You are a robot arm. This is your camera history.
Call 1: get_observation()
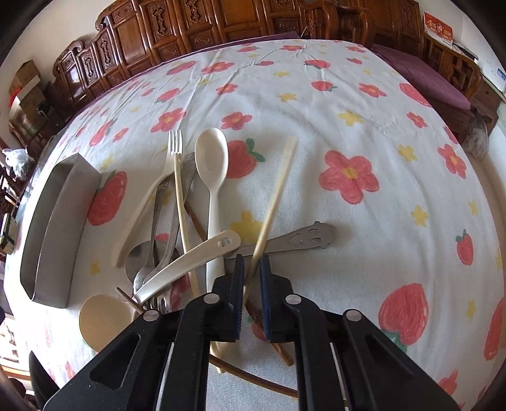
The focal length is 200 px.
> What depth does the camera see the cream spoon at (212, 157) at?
Approximately 17.0 cm.
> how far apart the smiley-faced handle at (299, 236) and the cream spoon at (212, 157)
Approximately 10.4 cm.
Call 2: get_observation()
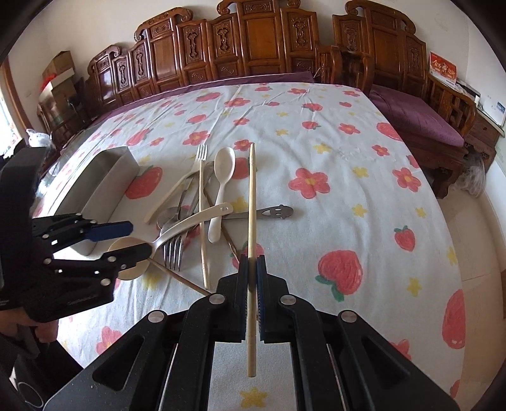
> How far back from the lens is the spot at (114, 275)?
Approximately 12.1 cm.
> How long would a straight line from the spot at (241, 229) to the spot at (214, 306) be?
Approximately 15.0 cm.
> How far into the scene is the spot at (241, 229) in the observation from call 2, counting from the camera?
Approximately 22.1 cm.
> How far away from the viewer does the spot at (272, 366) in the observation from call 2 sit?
Approximately 13.1 cm.
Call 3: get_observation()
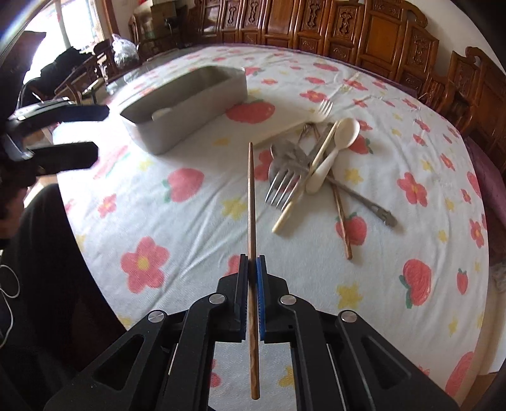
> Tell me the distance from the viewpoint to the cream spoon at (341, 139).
Approximately 23.1 cm.
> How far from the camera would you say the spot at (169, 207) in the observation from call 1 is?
Approximately 16.7 cm.
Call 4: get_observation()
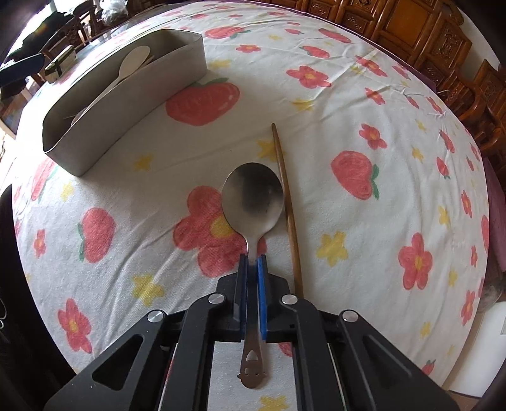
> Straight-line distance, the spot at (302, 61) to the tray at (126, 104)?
Approximately 23.1 cm.
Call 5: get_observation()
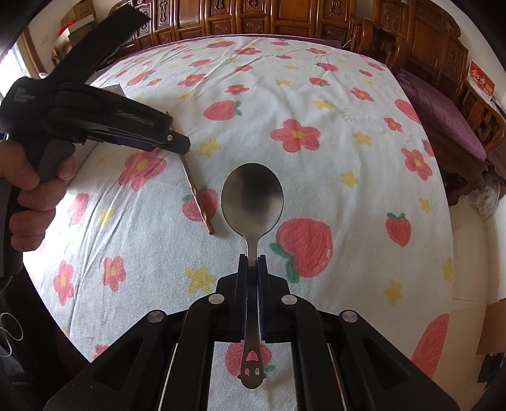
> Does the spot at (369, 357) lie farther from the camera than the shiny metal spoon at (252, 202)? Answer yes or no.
No.
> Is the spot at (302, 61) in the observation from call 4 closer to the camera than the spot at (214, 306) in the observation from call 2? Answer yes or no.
No.
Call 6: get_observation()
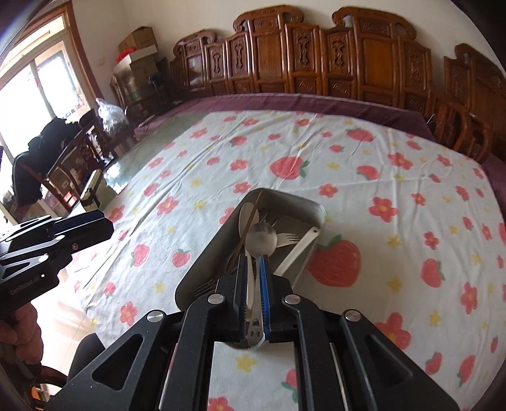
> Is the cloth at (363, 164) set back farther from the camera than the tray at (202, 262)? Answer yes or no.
Yes.
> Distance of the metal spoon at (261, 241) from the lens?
Approximately 25.6 cm.
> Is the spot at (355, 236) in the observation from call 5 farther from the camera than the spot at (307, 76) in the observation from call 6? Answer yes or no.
No.
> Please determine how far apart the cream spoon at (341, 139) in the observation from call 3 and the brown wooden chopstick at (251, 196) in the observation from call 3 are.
Approximately 16.7 cm.
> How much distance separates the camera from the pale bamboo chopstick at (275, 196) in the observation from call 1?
Approximately 14.8 cm.
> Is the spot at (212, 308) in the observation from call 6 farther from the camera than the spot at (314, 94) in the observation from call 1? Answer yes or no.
No.
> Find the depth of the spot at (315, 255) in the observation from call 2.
Approximately 19.1 cm.
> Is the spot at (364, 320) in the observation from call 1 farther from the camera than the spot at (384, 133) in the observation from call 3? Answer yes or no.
No.
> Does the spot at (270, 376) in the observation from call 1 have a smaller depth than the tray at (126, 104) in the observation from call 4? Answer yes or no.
Yes.
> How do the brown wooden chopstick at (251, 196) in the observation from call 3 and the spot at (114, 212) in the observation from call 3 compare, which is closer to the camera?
The brown wooden chopstick at (251, 196) in the observation from call 3.
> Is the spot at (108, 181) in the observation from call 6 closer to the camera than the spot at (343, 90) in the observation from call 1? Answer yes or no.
No.
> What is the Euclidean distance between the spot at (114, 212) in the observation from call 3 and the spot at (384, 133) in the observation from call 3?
Approximately 41.8 cm.
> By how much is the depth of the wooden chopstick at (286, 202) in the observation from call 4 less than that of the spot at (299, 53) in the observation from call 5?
19.5 cm.
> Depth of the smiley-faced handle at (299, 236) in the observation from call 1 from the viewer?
Approximately 13.3 cm.
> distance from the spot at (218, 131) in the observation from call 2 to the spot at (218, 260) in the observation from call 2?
Approximately 27.1 cm.
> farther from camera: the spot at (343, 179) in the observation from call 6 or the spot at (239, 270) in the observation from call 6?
The spot at (343, 179) in the observation from call 6.
